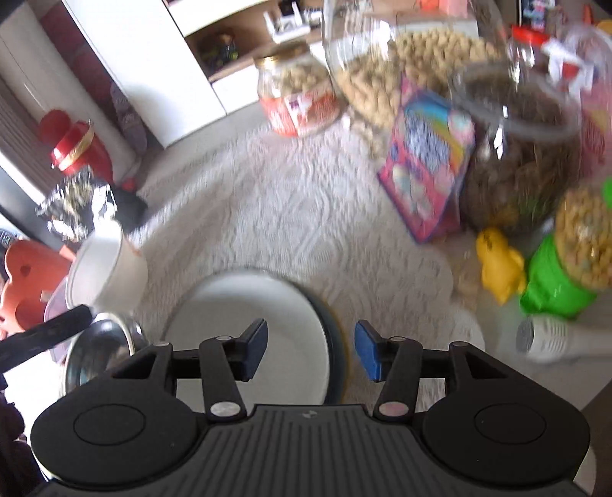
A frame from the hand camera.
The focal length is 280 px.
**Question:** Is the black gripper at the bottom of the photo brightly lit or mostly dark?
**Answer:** The gripper is mostly dark, with little detail showing on it.

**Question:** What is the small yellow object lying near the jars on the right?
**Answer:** A small yellow toy figure

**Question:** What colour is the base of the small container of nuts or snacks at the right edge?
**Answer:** The base of that container is bright green.

**Question:** What distance separates the pale textured cloth at 275,198 from the point at 524,158 (centimetres)? Roughly is fine. Tell me briefly.
**Answer:** It comes to 30 cm.

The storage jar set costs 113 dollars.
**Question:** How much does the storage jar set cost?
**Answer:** The storage jar set costs 113 dollars.

